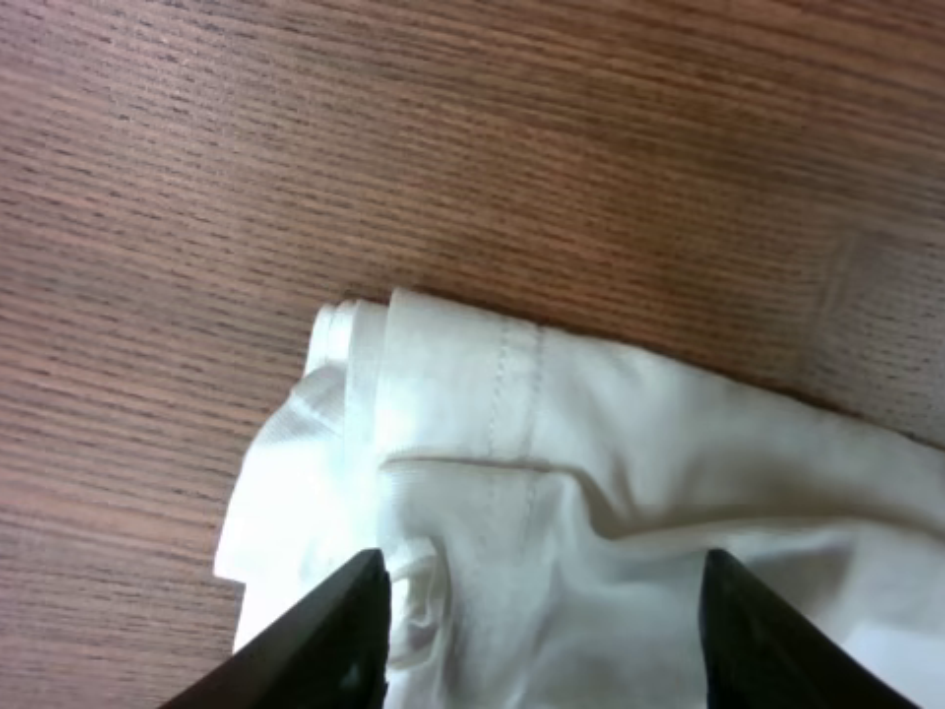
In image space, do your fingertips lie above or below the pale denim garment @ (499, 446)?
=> below
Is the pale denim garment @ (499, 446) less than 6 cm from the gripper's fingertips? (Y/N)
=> Y
